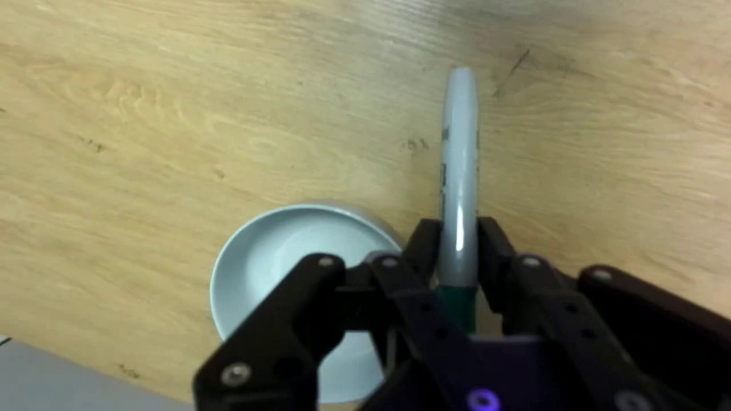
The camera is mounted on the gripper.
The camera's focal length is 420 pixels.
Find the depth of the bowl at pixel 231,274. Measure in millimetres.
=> 369 millimetres
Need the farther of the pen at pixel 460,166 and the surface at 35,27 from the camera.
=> the surface at 35,27
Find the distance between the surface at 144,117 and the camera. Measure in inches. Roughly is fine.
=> 16 inches
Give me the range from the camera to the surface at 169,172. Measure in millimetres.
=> 404 millimetres
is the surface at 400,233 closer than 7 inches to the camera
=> no
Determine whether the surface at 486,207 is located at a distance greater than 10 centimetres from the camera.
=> yes
